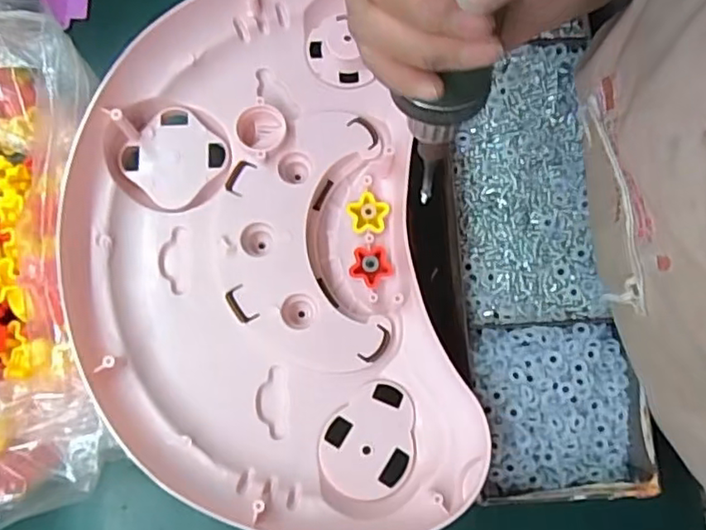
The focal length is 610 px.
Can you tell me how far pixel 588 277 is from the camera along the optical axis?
364 mm

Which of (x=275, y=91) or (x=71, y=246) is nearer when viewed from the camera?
(x=71, y=246)

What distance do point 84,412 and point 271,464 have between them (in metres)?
0.107

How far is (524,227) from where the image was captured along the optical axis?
37.6cm

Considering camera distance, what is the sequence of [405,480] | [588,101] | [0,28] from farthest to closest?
[0,28], [405,480], [588,101]

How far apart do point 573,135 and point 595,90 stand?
105mm

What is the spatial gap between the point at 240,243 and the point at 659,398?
25.2 centimetres

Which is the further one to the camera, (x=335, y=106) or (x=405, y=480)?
(x=335, y=106)

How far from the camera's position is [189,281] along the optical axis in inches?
14.52

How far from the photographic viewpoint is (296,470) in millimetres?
343

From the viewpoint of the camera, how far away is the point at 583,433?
0.359 meters

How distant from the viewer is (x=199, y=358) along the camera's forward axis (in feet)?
1.173

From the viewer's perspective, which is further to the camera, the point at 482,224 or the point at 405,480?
the point at 482,224

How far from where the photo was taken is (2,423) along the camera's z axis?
0.331m

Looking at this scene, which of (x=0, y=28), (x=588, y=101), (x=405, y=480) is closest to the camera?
(x=588, y=101)

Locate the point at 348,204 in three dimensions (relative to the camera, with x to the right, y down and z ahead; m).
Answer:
(-0.003, -0.039, 0.390)

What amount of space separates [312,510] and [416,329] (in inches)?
4.49

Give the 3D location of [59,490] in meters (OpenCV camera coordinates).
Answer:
(-0.155, 0.119, 0.325)

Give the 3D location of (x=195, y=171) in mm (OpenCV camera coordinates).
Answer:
(-98, -58, 382)

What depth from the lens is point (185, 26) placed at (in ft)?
1.248

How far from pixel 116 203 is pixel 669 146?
29.6cm

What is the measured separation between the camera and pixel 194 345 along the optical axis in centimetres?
35.8

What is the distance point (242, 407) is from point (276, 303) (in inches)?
2.49
